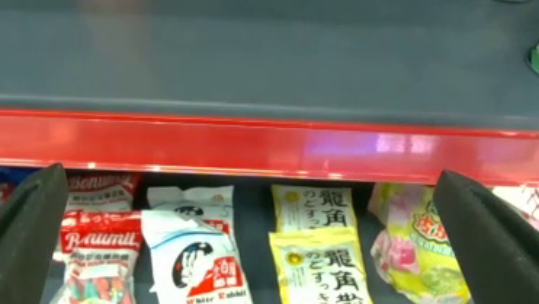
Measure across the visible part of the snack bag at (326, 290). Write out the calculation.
Real size ≈ 11.2 cm
Edge pixels: (282, 298), (367, 284)
Size in the image = sqrt((367 - 282)^2 + (298 - 284)^2) = 86 px
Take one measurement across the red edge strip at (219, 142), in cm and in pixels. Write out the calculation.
Real size ≈ 3.6 cm
Edge pixels: (218, 172), (220, 119)
Size in the image = sqrt((220 - 218)^2 + (172 - 119)^2) = 53 px
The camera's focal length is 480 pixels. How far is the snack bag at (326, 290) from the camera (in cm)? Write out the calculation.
Depth = focal length * real size / size in the image = 480 * 11.2 / 86 = 62.5 cm
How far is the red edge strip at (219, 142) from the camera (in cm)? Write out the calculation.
Depth = focal length * real size / size in the image = 480 * 3.6 / 53 = 32.6 cm
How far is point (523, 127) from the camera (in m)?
0.312
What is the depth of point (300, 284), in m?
0.619
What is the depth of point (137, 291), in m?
0.622
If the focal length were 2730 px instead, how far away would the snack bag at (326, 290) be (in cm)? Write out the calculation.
Depth = focal length * real size / size in the image = 2730 * 11.2 / 86 = 355.5 cm
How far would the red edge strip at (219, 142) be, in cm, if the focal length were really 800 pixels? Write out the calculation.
Depth = focal length * real size / size in the image = 800 * 3.6 / 53 = 54.3 cm
